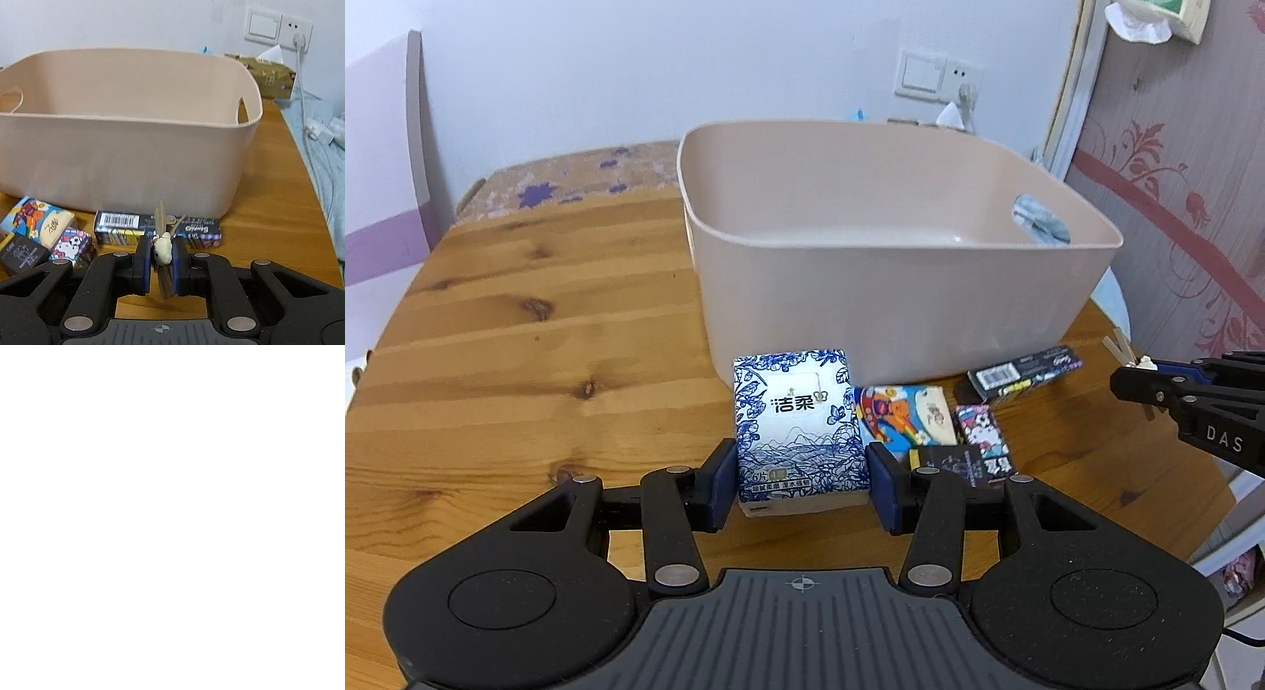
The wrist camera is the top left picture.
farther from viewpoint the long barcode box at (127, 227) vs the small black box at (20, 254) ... The long barcode box.
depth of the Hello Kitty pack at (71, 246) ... 21.4 cm.
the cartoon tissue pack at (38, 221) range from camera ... 23.2 cm.
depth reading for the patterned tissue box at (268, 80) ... 51.4 cm.
